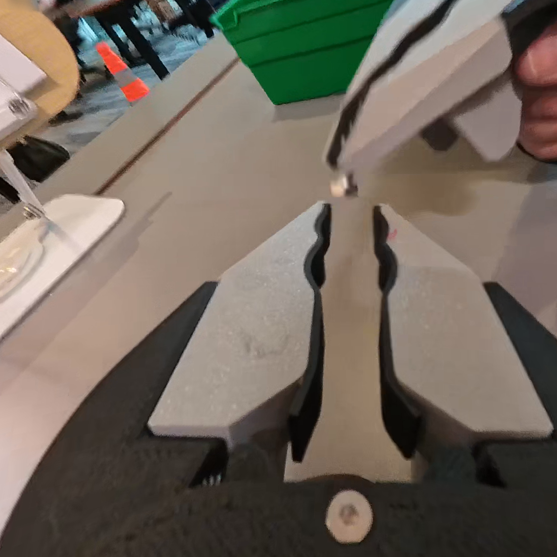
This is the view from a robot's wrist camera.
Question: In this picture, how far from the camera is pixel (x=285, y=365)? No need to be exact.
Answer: 8 centimetres.

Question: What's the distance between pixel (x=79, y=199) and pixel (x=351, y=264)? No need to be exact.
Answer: 39 centimetres.

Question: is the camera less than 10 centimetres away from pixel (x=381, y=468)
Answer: Nope.

